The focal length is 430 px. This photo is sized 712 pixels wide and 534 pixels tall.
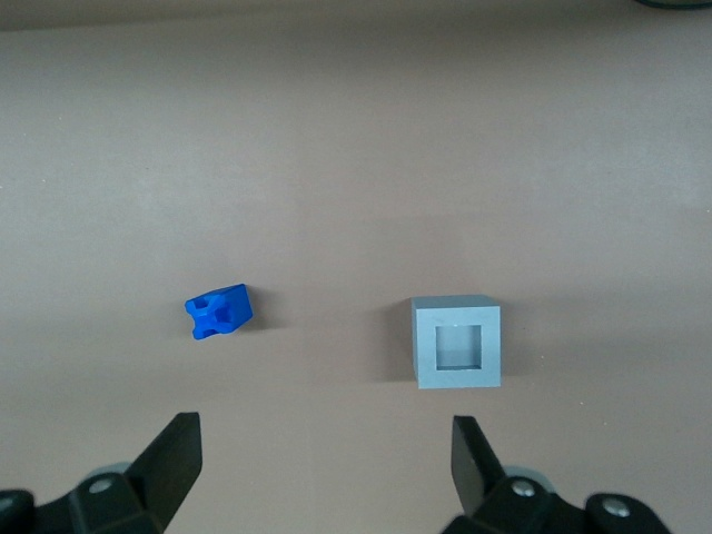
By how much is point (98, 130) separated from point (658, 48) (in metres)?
0.688

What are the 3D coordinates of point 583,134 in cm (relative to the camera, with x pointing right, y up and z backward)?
(26.9, 16.2, -51.6)

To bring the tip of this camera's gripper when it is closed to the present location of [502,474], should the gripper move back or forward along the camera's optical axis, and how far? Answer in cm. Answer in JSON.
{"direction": "back", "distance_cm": 5.0}

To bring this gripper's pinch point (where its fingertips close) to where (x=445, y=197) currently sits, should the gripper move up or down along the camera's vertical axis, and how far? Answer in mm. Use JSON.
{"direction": "up", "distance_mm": 140}

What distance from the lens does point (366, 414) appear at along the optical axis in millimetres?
560

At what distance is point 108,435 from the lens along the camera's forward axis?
0.575 metres

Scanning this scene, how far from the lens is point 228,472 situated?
0.575 m

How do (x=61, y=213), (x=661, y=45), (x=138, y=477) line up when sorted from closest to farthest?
(x=138, y=477), (x=661, y=45), (x=61, y=213)

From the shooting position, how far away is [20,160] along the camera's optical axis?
1.777ft

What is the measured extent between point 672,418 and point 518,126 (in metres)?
0.423

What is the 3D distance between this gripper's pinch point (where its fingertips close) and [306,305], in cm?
39.8

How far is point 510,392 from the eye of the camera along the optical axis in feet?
1.807

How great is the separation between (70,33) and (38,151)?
0.497 feet

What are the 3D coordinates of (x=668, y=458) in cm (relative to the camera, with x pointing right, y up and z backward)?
(39.9, -24.9, -55.1)

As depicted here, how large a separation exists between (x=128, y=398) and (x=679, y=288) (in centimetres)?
72.5

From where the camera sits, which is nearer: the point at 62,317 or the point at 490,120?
the point at 490,120

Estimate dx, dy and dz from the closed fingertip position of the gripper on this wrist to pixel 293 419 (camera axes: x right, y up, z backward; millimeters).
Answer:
(-80, -148, -410)

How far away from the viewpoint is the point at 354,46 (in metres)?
0.514

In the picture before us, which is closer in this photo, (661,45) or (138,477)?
(138,477)

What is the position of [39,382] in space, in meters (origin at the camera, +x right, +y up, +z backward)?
(-0.433, -0.154, -0.571)

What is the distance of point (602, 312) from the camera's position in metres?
0.536

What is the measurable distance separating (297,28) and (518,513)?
1.826 feet

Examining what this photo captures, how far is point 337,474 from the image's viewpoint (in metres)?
0.570

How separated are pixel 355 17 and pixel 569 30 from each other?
10.02 inches

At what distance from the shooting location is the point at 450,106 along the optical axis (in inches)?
20.38

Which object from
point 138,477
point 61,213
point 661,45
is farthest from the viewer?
point 61,213

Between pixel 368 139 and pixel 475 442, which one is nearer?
pixel 475 442
